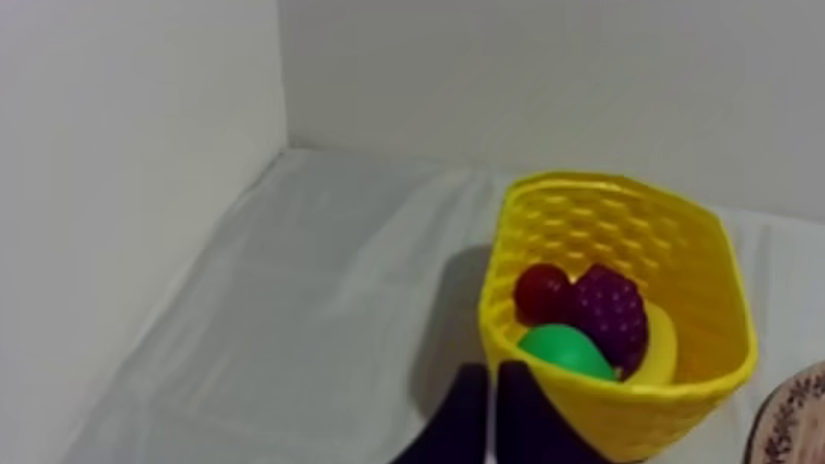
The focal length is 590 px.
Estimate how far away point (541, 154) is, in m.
0.714
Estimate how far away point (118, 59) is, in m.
0.389
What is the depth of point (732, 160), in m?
0.664
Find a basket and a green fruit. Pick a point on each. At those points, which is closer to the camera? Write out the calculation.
Basket: pixel (582, 218), depth: about 53.8 cm
Green fruit: pixel (555, 342), depth: about 41.6 cm
Comparison: 41.6 < 53.8
Closer: green fruit
